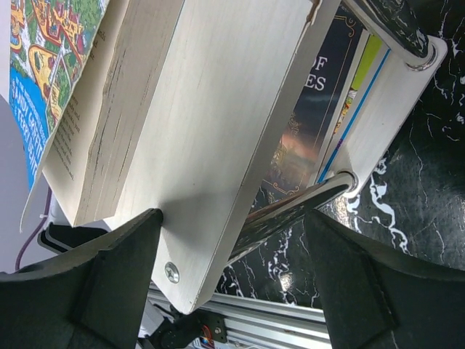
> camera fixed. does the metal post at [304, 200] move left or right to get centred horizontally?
left
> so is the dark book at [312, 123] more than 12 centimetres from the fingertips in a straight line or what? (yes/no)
yes
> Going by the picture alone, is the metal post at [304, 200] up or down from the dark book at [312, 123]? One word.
down
